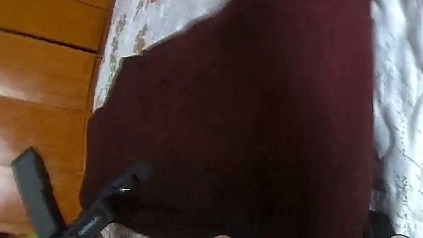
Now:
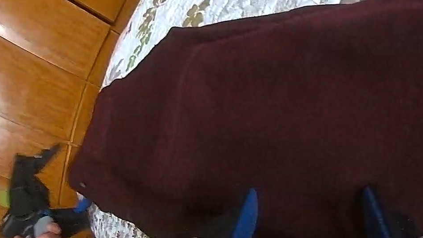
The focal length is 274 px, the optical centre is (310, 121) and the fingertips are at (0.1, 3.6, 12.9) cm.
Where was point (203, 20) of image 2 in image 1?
[144, 44]
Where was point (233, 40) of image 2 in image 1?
[152, 64]
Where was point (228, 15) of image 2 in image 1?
[157, 37]
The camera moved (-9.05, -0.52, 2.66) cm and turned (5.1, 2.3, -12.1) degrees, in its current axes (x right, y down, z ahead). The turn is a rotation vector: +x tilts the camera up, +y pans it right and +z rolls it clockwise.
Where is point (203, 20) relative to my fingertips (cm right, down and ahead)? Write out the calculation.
Same point in image 1: (144, 44)
Lens distortion: too large to triangulate
Depth by eye ≈ 29.5 cm
Right of the camera ≈ -12.9 cm
Down from the camera ≈ -12.2 cm
Offset = (right, down, depth) - fingertips = (-12.9, -12.2, 29.5) - (0.1, 3.6, 12.9) = (-13.0, -15.8, 16.6) cm
Would closing now pinch that exact spot? no
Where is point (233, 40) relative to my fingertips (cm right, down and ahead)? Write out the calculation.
Same point in image 1: (152, 64)
Lens distortion: too large to triangulate
Depth by eye ≈ 19.4 cm
Right of the camera ≈ -5.8 cm
Down from the camera ≈ -6.1 cm
Offset = (right, down, depth) - fingertips = (-5.8, -6.1, 19.4) - (0.1, 3.6, 12.9) = (-5.9, -9.7, 6.5) cm
Would closing now pinch that exact spot? no
